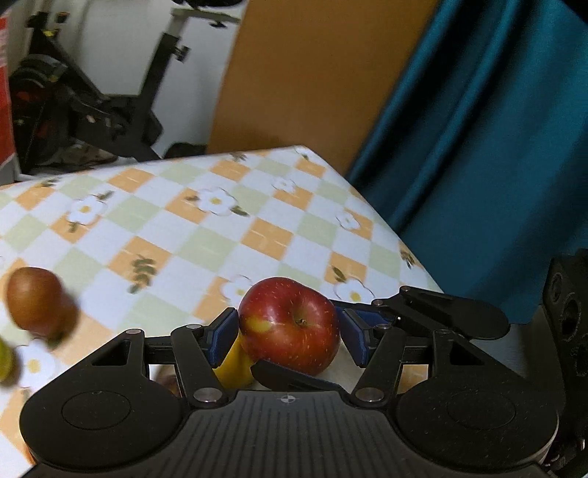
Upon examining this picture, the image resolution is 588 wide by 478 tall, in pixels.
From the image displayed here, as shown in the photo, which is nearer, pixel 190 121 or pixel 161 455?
pixel 161 455

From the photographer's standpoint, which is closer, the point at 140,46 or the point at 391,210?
the point at 391,210

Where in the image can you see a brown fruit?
(37, 300)

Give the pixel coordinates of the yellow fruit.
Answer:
[235, 368]

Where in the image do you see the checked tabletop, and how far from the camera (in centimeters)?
(206,235), 31.0 centimeters

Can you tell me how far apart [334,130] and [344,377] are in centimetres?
45.7

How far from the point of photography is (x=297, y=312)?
0.470 feet

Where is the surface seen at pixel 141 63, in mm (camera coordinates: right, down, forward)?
(-584, -735, 788)

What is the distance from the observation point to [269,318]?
136 mm

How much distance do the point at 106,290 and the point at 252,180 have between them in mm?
266

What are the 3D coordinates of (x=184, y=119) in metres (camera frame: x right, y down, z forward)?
(-0.440, -0.544, 1.007)

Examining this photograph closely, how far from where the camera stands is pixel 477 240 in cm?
35.6

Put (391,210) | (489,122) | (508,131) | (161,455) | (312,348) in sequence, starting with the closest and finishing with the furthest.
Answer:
(161,455), (312,348), (508,131), (489,122), (391,210)

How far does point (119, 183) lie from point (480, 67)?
59.7 cm

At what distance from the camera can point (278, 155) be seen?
491 mm

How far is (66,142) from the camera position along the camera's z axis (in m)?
0.742

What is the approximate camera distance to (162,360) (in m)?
0.092

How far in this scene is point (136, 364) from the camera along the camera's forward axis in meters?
0.066

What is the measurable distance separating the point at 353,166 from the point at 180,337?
22.26 inches

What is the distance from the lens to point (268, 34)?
363 millimetres
